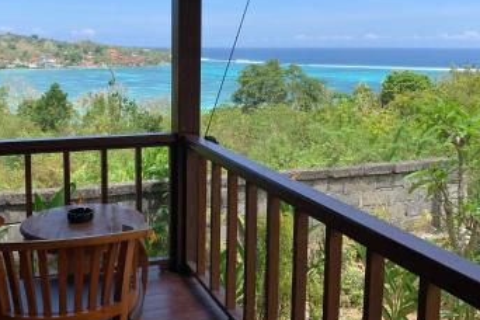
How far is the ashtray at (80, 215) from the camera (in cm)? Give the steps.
Edges: (67, 215), (93, 215)
Real span ~ 11.8 cm
Span in pixels = 93 - 67 = 26 px
Focal length ~ 520 px
Depth = focal length * real span / span in pixels = 520 * 11.8 / 26 = 236.0 cm
